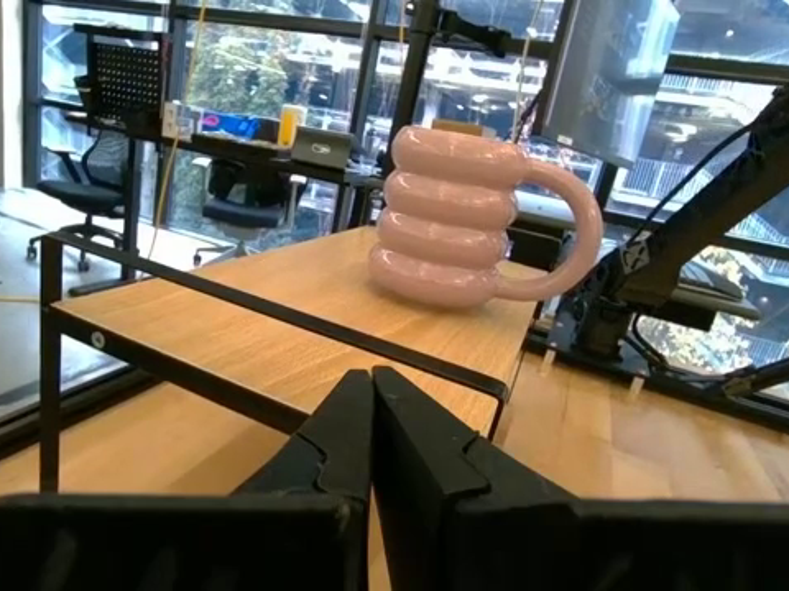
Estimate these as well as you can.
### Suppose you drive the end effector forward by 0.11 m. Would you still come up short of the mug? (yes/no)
yes

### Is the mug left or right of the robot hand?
right

